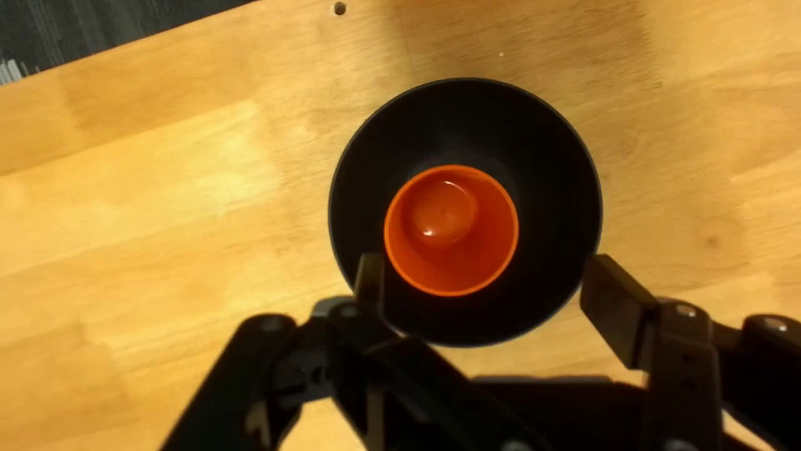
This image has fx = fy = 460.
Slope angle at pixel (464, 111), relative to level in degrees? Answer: Around 64°.
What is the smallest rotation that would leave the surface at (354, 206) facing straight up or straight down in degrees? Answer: Around 66°.
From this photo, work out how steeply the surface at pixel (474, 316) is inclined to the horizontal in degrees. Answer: Around 76°.
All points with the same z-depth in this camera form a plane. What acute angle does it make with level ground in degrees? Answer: Around 9°.
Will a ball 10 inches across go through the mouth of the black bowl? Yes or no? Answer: No.
